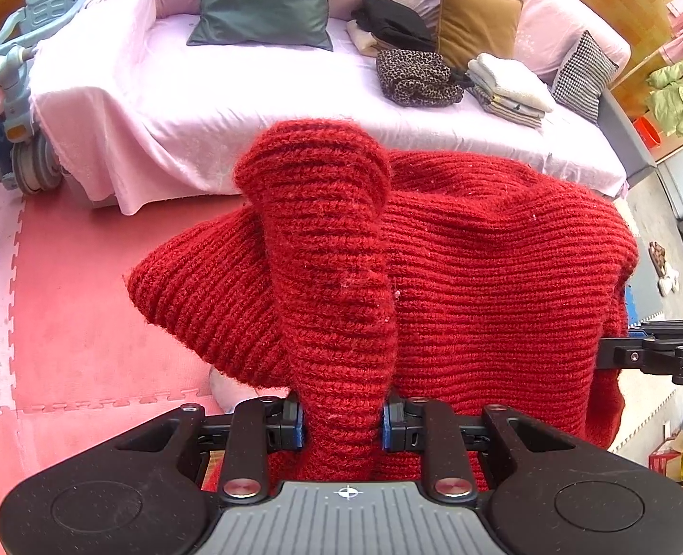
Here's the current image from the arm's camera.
Distance from camera: which is greater, the spot at pixel column 434, row 241 or the spot at pixel column 213, row 346? Answer in a sentence.
Answer:
It's the spot at pixel column 434, row 241.
Using depth, how far is the spot at pixel column 261, row 17 from the spot at pixel column 434, row 241 in millimetres? Tell me briefly.
Answer:
About 1046 mm.
what depth is the spot at pixel column 425, row 312 at
Use millimetres. Tell me briefly.
Answer:
Roughly 133 mm.
i need the depth for the spot at pixel column 270, row 20
Use millimetres. Tell me briefly.
Answer:
Close to 823 mm.
Quick one: depth of the spot at pixel column 236, row 296 in millimetres? Tell me briefly.
Answer:
112 mm.
In this picture, how far from the camera is the spot at pixel column 548, row 343 in millimetres? Answer in a sentence.
Answer:
I'd estimate 125 mm.
